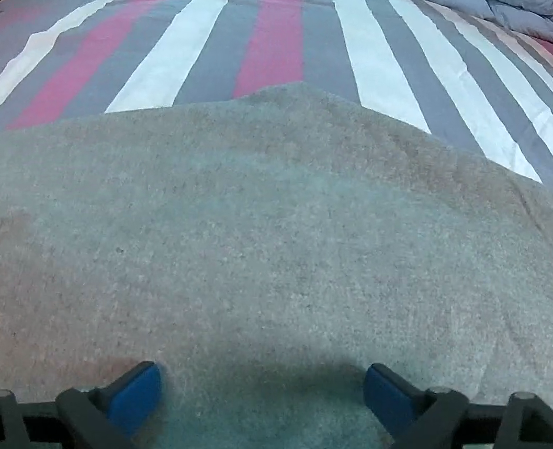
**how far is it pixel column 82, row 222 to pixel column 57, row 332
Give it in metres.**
about 0.070 m

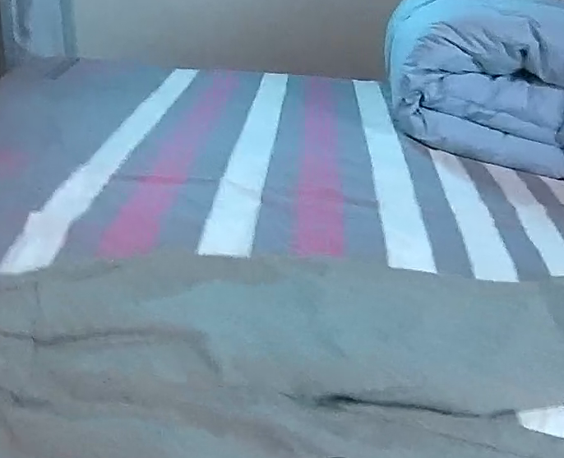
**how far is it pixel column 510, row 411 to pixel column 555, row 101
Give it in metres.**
about 0.706 m

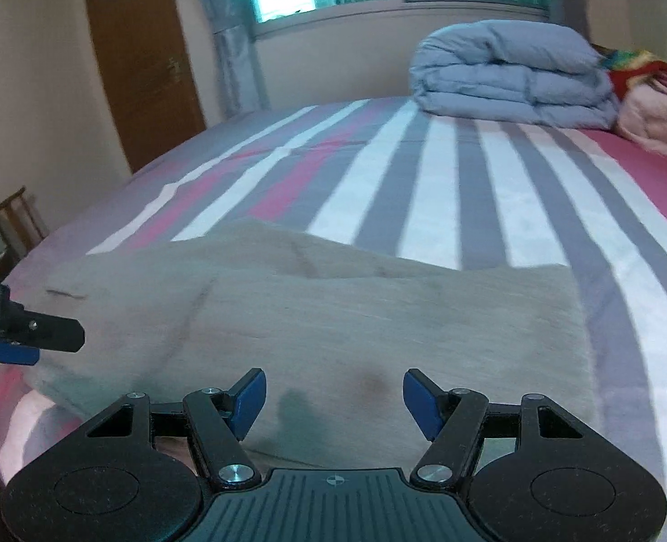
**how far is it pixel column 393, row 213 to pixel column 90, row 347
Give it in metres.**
about 0.343 m

